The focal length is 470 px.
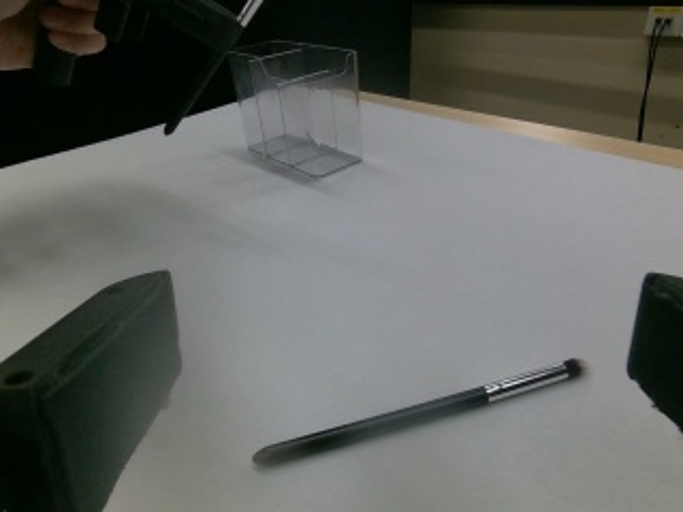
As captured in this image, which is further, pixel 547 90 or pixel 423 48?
pixel 423 48

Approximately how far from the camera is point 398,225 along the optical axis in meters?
0.342

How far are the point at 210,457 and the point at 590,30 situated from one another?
155.7 centimetres

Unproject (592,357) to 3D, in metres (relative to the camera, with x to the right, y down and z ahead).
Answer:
(0.121, 0.049, 0.218)

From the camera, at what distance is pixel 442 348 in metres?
0.235

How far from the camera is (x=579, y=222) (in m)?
0.319

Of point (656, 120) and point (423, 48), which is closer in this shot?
point (656, 120)

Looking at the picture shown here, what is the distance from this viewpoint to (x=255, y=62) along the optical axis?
415 mm

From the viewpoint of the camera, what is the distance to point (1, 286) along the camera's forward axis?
32.6 centimetres

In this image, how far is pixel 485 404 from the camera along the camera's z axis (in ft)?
0.667

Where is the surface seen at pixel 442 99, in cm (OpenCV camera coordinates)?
(38.7, -59.8, 175.0)

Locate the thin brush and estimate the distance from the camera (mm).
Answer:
[421,410], 201 mm

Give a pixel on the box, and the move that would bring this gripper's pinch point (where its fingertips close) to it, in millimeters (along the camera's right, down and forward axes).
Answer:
(302,103), offset (-46, -133, 274)

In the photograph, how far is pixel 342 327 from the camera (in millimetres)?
256

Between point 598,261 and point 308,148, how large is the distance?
24.8 cm

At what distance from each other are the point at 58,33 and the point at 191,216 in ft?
0.498

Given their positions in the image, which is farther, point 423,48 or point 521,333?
point 423,48

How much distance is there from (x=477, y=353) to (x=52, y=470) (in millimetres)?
202

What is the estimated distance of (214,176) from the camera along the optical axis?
1.481 ft
